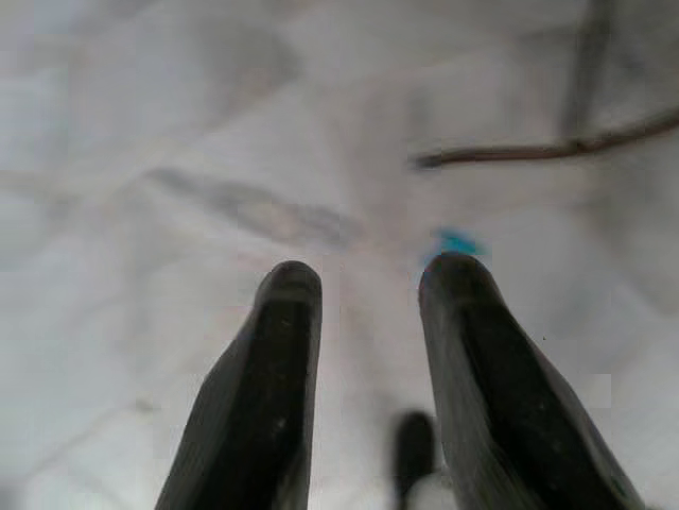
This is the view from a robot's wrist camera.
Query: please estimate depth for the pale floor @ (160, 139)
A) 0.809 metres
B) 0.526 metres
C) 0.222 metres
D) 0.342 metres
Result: A)
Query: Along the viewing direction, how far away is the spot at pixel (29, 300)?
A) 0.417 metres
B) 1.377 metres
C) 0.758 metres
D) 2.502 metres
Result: C)
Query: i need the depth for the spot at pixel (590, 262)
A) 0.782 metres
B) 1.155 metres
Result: A)
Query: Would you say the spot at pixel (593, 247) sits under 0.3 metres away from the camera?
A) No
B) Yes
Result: A)
